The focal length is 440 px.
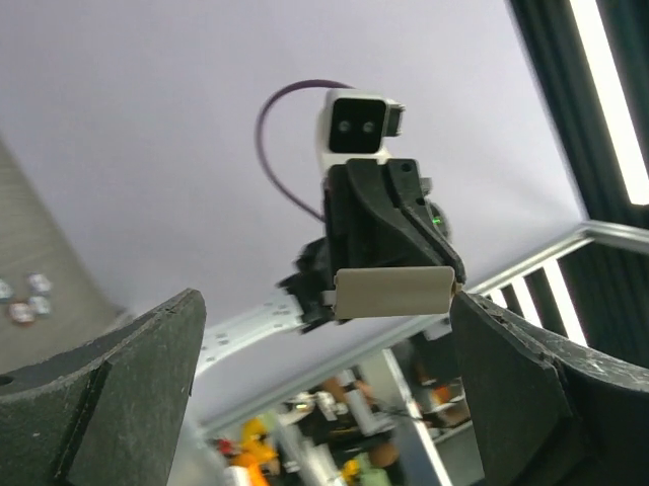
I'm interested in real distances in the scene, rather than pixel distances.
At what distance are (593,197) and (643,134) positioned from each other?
63.5 centimetres

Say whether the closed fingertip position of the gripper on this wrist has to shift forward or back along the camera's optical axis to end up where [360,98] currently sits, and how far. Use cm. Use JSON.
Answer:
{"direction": "forward", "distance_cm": 15.6}

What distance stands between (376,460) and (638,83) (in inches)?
82.45

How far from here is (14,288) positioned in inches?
23.08

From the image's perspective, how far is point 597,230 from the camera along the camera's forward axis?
0.875 metres

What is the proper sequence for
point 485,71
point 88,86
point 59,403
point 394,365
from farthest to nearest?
1. point 394,365
2. point 485,71
3. point 88,86
4. point 59,403

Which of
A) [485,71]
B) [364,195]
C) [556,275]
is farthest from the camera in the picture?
[556,275]

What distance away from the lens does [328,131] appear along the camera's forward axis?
1.028 feet

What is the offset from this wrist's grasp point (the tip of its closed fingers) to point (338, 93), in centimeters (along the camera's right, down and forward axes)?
(0.7, -12.3, 15.7)

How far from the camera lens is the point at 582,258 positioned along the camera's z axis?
10.230 feet

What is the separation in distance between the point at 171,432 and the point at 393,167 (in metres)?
0.223

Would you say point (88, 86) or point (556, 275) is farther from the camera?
point (556, 275)

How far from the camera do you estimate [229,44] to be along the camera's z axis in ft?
2.570

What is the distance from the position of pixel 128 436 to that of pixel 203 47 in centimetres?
80.7

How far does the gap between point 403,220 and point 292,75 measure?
2.076ft

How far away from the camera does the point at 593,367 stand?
78 millimetres

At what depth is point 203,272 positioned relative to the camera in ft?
2.785

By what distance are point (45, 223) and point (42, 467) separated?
79.1 cm

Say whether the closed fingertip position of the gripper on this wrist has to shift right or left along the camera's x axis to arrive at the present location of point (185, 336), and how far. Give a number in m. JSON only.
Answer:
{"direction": "left", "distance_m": 0.044}

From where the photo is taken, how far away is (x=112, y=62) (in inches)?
30.09

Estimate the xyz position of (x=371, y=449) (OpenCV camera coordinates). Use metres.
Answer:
(0.139, 0.603, 1.269)

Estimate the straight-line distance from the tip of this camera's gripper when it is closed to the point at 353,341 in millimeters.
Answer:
791

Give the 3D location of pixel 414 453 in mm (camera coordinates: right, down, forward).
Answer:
(211, 492, 1010)

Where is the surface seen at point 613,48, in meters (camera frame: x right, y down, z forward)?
(1.403, -0.950, 2.051)

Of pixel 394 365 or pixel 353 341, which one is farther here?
pixel 394 365

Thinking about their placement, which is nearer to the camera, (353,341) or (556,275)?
(353,341)

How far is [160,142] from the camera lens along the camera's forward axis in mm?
797
